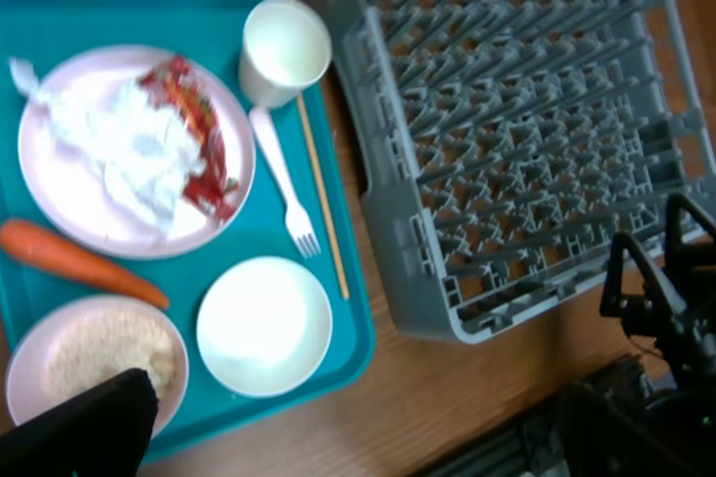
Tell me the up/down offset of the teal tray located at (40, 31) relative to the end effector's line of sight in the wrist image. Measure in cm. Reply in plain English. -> 7.3 cm up in the tool frame.
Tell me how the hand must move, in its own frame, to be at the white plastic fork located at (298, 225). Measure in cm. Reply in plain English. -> It's 6.0 cm left, 10.8 cm down and 33.0 cm forward in the gripper's frame.
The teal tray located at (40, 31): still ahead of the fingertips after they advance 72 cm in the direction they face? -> No.
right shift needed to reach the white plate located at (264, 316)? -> No.
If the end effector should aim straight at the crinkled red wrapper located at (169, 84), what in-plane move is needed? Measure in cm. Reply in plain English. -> You'd go 15.5 cm left and 3.3 cm up.
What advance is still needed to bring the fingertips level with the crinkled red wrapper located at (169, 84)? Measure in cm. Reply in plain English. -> Around 30.2 cm forward.
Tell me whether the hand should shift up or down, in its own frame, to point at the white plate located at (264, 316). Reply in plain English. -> In the gripper's own frame, the vertical direction toward the white plate located at (264, 316) is down.
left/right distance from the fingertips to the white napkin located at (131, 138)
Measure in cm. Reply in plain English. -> From here, 18.3 cm left.
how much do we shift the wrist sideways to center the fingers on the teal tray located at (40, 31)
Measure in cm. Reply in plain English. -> 27.1 cm left, more or less.
